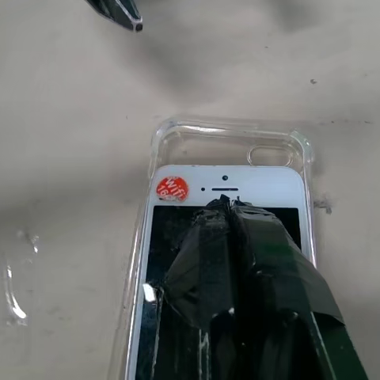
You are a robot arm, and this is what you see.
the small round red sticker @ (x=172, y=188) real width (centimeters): 1
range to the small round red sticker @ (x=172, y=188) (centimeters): 11
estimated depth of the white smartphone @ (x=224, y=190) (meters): 0.11
